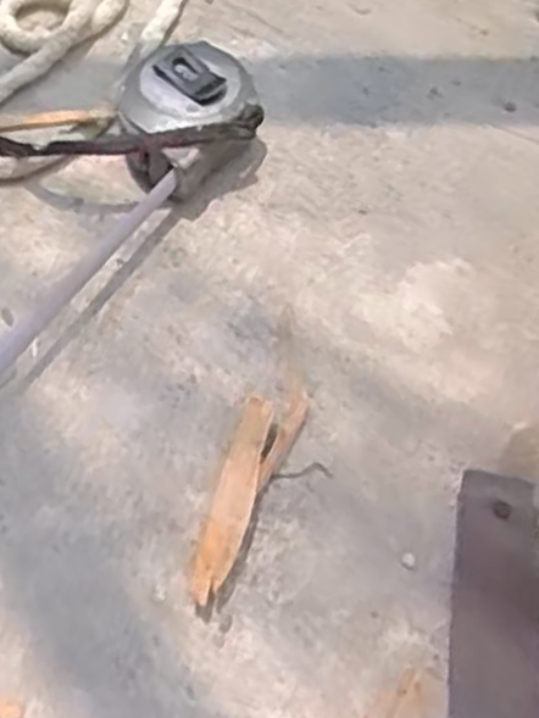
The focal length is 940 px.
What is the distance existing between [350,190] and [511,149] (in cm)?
8.4

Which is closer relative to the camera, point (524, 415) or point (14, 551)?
point (14, 551)

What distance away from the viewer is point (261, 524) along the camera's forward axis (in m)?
0.36

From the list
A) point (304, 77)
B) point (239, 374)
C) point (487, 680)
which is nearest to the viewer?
point (487, 680)

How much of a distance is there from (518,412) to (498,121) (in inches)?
6.09

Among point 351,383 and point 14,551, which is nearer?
point 14,551

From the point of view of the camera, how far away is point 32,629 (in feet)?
1.09

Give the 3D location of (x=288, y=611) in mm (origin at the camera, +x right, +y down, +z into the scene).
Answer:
(5, 85, 344)

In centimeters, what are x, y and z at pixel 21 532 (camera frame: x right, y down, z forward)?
(-9.0, 6.2, 34.8)

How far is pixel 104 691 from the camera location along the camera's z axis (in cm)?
32.8

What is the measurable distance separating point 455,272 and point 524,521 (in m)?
0.11

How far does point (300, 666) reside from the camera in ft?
1.10

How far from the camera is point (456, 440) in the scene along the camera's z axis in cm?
38.0

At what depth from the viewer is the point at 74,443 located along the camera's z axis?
1.200 ft

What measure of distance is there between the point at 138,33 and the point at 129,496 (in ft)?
0.82

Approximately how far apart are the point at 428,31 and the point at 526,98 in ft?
0.20

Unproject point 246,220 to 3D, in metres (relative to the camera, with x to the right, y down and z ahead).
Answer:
(-0.010, -0.063, 0.420)

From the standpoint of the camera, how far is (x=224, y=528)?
0.34 m

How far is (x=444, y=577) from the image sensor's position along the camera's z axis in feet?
1.17

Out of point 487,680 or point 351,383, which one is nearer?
point 487,680

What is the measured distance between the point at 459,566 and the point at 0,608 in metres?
0.16

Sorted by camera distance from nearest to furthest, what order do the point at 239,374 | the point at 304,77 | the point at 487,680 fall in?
the point at 487,680 < the point at 239,374 < the point at 304,77

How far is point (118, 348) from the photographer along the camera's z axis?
0.39 meters
